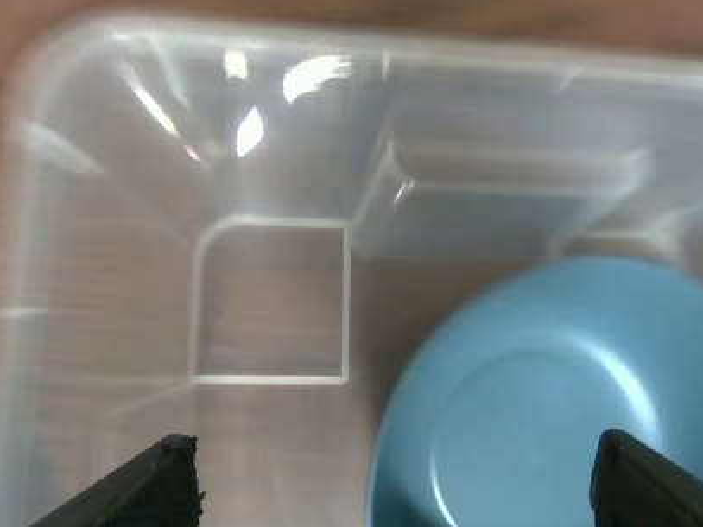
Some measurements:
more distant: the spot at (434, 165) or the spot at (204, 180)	the spot at (204, 180)
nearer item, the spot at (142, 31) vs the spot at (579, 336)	the spot at (142, 31)
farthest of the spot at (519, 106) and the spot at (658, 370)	the spot at (658, 370)
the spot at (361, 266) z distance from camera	10.6 in
